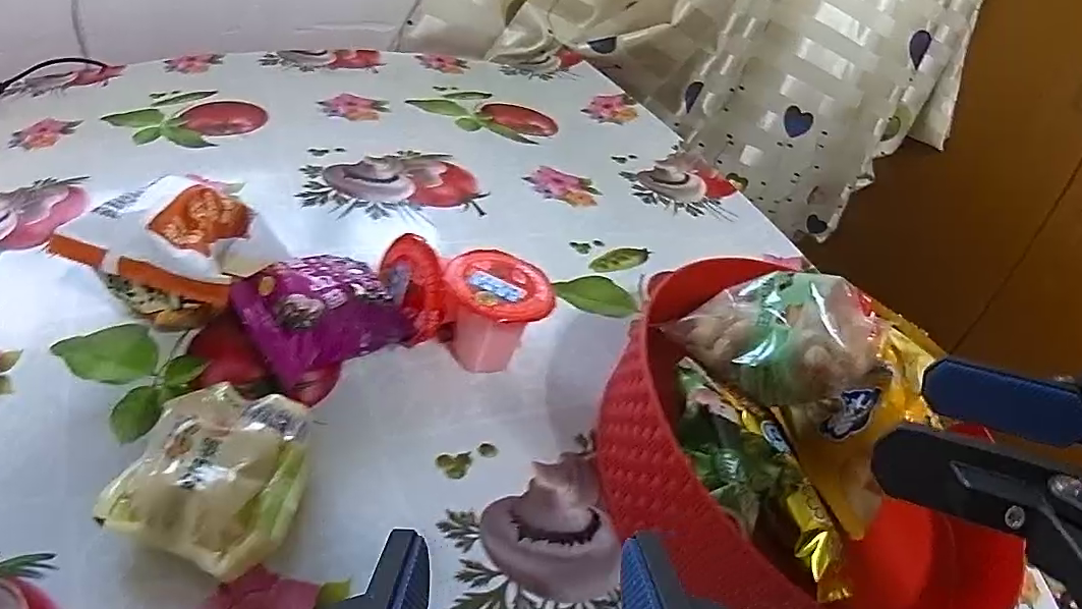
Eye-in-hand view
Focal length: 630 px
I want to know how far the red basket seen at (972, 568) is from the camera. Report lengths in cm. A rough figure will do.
22 cm.
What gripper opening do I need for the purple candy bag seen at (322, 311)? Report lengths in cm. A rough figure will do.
About 5 cm across.
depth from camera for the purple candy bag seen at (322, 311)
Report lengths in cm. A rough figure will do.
Somewhere near 20 cm.
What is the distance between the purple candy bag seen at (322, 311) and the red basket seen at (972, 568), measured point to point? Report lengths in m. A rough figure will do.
About 0.29 m, straight-line.
